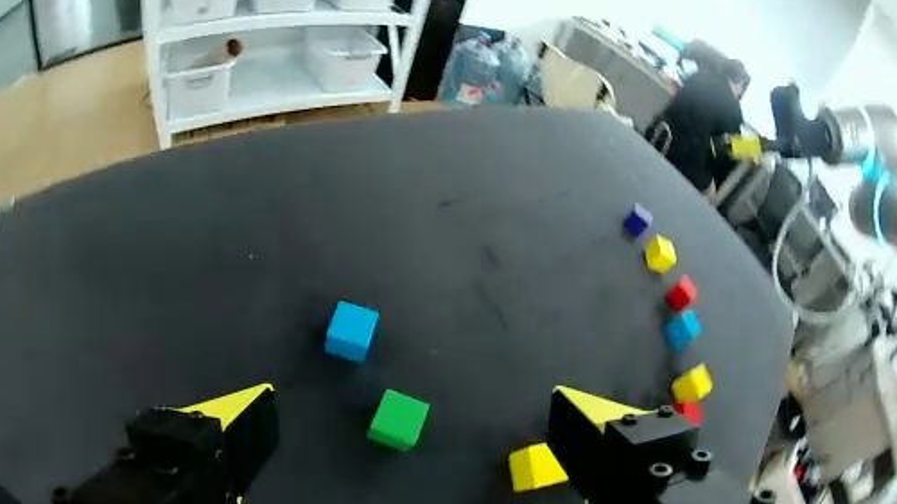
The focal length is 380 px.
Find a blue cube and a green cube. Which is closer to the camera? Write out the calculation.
Blue cube: at (352, 321), depth ≈ 25.9 cm
Green cube: at (400, 417), depth ≈ 22.3 cm
Depths: 22.3 < 25.9
Answer: green cube
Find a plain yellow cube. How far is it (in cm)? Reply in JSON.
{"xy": [535, 469], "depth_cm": 21.5}
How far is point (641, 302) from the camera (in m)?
0.386
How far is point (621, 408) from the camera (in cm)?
8.5
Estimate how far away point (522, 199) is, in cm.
44.8
